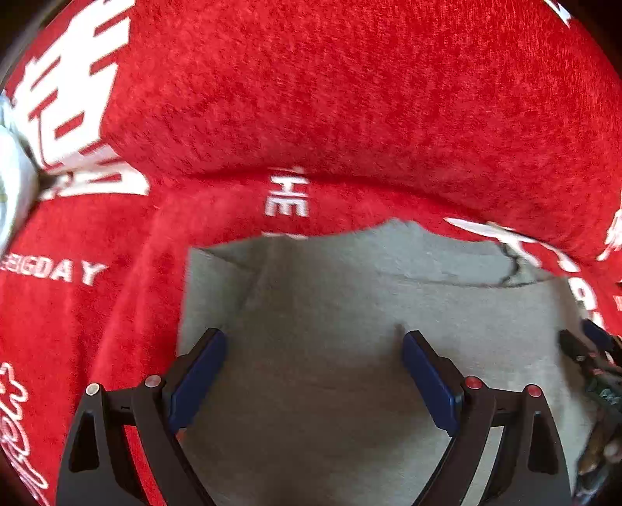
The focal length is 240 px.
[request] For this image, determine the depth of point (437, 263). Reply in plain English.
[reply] The camera is separated from point (437, 263) by 18.5 cm.
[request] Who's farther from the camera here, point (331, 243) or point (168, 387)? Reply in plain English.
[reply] In terms of distance to the camera, between point (331, 243) and point (168, 387) the larger belongs to point (331, 243).
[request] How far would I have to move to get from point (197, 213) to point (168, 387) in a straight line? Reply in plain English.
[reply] Measured in 3D, the distance from point (197, 213) to point (168, 387) is 18.6 cm.
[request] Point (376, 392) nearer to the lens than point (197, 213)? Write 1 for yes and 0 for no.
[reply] 1
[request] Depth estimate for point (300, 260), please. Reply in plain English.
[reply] Along the camera's viewing axis, point (300, 260) is 16.2 cm out.
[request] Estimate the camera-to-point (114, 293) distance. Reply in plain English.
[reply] The camera is separated from point (114, 293) by 16.7 cm.
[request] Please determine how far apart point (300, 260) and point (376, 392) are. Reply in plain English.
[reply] In the real scene, point (300, 260) and point (376, 392) are separated by 9.7 cm, point to point.
